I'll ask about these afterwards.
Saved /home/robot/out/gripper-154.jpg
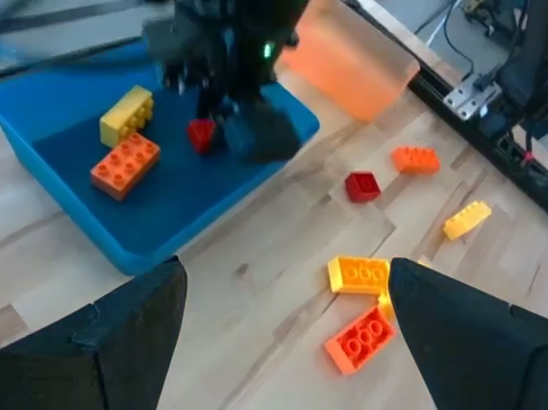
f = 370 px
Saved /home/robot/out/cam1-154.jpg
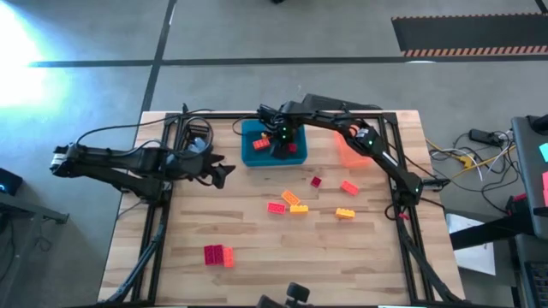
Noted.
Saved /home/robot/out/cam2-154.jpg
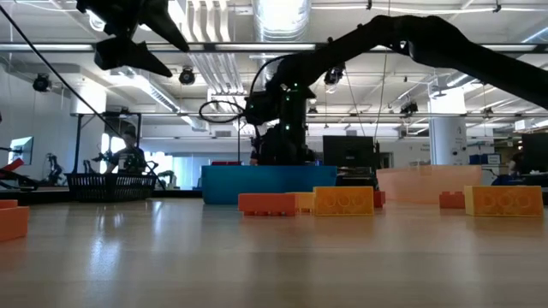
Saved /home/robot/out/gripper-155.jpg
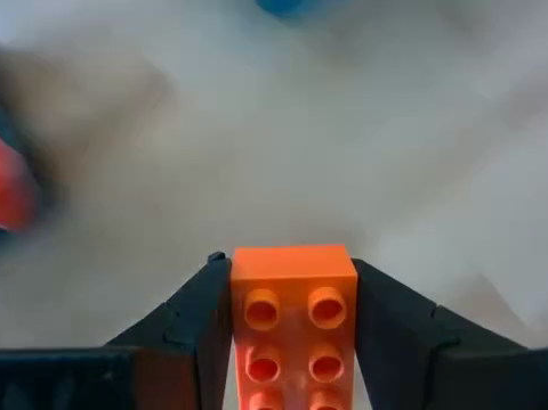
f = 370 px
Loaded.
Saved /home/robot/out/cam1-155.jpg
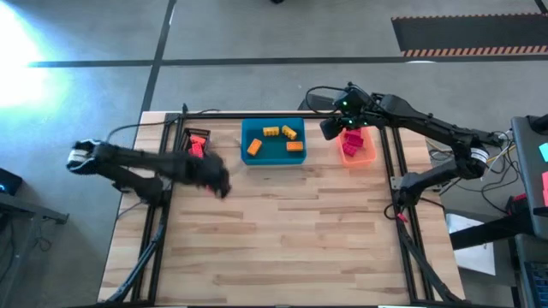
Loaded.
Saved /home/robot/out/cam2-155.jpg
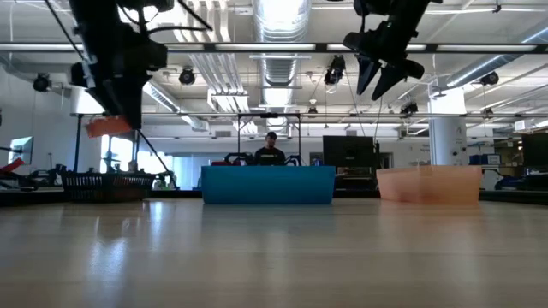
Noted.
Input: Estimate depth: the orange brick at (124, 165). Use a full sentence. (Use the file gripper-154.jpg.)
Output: Seen from the camera, the orange brick at (124, 165) lies at a depth of 33.2 cm.
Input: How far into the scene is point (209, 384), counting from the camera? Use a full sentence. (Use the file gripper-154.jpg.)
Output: Point (209, 384) is at a depth of 28.9 cm.
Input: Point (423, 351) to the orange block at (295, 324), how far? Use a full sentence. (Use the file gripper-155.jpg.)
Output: A string stretched from point (423, 351) to the orange block at (295, 324) would measure 3.4 cm.
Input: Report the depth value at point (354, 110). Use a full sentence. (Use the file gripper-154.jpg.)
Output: The z-distance from the camera to point (354, 110) is 54.5 cm.
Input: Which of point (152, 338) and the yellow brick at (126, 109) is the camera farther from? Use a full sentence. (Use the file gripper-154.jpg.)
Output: Comparing the yellow brick at (126, 109) and point (152, 338), the more distant object is the yellow brick at (126, 109).
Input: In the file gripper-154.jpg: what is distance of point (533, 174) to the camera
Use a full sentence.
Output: Relative to the camera, point (533, 174) sits at a depth of 60.8 cm.
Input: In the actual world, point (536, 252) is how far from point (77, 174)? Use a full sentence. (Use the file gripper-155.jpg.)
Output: The distance of point (536, 252) from point (77, 174) is about 27.8 cm.
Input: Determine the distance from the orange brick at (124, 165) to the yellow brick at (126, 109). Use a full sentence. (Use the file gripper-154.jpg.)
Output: Measured in 3D, the distance from the orange brick at (124, 165) to the yellow brick at (126, 109) is 6.2 cm.
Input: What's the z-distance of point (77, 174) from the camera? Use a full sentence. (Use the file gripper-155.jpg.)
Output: The distance between the lens and point (77, 174) is 22.1 cm.
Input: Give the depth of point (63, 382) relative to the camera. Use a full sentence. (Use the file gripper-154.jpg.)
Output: The range from the camera to point (63, 382) is 4.8 cm.
